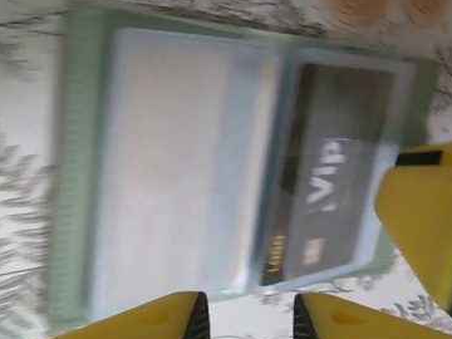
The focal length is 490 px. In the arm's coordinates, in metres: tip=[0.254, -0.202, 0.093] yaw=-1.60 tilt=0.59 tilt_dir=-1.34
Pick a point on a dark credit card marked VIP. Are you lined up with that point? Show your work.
Dark credit card marked VIP: pixel (335, 185)
Spot straight below the gripper: (116, 180)
Gap right in the picture ≈ 0.086 m
Gap up in the picture ≈ -0.020 m
Picture right, in the arm's axes = (cos(yaw), sin(yaw)) = (cos(-1.60), sin(-1.60)) = (-0.029, -1.000)
Picture up, in the arm's axes = (-sin(yaw), cos(yaw)) = (1.000, -0.029)
Move = gap right × picture right + gap up × picture up = 0.086 × (-0.029, -1.000) + (-0.020) × (1.000, -0.029) = (-0.022, -0.085) m
New position = tip + move = (0.254, -0.202) + (-0.022, -0.085) = (0.232, -0.287) m
Length of the move = √((-0.022)² + (-0.085)²) = 0.088 m
Lined up (within 0.02 m)? 0.088 ≥ 0.02, so no
